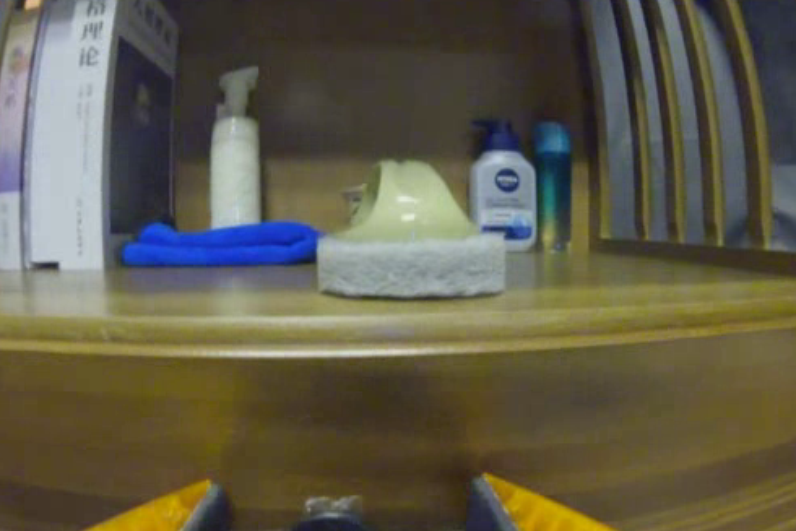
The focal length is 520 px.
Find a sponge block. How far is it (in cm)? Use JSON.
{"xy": [441, 268], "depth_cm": 17.0}
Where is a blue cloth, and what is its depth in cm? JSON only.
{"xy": [275, 244], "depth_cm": 34.1}
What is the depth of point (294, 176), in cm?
47.9
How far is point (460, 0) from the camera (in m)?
0.452
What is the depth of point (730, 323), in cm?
14.3
